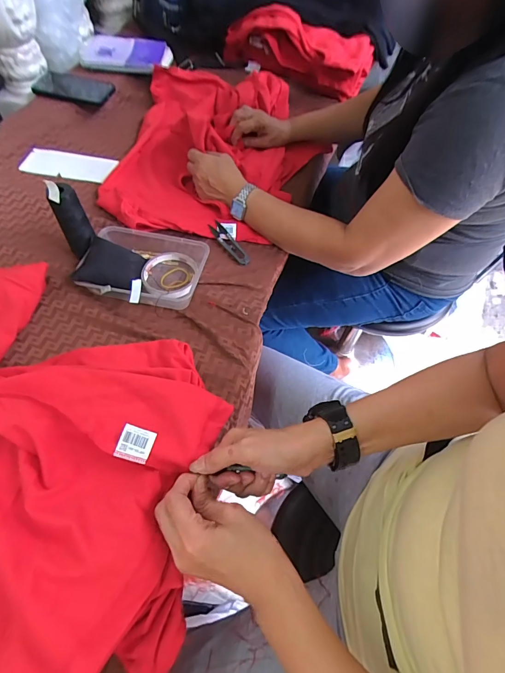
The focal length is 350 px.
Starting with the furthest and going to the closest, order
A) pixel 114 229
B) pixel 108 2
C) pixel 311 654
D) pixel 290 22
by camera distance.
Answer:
pixel 108 2 → pixel 290 22 → pixel 114 229 → pixel 311 654

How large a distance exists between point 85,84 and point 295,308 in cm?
77.0

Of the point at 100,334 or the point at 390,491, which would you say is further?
the point at 100,334

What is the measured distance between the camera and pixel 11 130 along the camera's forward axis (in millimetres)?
700

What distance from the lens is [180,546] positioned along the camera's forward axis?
29.8cm

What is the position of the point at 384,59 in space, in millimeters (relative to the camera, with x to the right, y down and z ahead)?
(349, -733, 934)

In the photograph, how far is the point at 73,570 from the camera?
290 millimetres

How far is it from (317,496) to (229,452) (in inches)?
10.75

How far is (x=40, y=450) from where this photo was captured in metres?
0.338

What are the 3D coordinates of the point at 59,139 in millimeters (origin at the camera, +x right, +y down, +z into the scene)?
(-391, -400, 717)

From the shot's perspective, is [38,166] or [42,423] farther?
[38,166]

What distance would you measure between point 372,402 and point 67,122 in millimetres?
811

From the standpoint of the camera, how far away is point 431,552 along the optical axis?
0.972 feet

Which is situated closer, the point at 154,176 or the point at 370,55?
the point at 154,176

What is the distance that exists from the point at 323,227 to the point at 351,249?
56mm

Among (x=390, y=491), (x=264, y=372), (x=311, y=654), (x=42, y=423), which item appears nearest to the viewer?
(x=311, y=654)

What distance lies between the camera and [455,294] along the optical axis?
26.54 inches

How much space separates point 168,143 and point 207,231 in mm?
264

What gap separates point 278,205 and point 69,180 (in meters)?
0.401

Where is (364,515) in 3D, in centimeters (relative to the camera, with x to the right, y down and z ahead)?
(13.1, 20.9, 41.2)

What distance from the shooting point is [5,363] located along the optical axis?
461 millimetres

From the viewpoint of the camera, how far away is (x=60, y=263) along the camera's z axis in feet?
1.801

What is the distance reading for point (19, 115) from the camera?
0.714m
